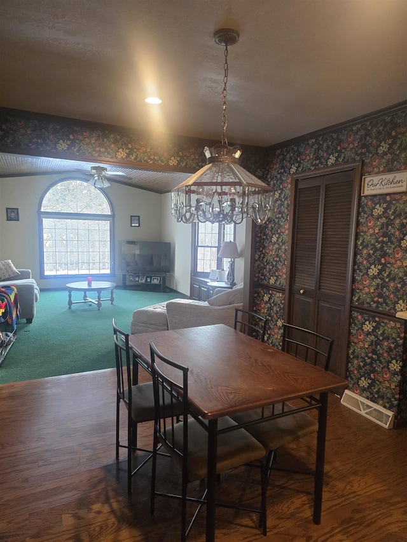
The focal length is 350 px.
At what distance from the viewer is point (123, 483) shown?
2.18 m

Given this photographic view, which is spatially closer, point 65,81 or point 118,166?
point 65,81

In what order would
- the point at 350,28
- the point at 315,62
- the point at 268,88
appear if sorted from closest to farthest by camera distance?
1. the point at 350,28
2. the point at 315,62
3. the point at 268,88

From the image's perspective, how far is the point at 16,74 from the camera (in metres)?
2.35

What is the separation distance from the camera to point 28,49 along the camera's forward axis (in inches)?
80.4

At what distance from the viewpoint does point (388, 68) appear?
2162mm

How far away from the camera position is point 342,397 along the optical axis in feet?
10.8

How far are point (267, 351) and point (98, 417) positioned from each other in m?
1.57

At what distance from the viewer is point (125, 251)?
9016mm

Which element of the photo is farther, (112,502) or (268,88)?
(268,88)

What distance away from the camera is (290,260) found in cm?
390

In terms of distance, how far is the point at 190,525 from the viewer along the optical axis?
5.85ft

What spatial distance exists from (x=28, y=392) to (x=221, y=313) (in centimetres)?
216

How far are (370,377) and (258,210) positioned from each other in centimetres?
199

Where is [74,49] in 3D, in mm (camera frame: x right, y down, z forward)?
(-745, -1278, 2021)

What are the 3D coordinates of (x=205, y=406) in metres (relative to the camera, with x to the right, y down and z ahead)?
(0.01, 0.60, 1.54)

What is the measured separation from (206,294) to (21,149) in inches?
172

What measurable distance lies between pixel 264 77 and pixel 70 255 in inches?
299

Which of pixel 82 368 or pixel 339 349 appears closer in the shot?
pixel 339 349

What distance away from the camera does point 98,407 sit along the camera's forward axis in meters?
3.06

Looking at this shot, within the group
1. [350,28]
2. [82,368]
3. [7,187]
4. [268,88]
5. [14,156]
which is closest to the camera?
[350,28]

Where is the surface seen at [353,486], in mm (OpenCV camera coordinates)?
(931, 1339, 2182)

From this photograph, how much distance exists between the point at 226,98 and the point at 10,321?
13.4 ft
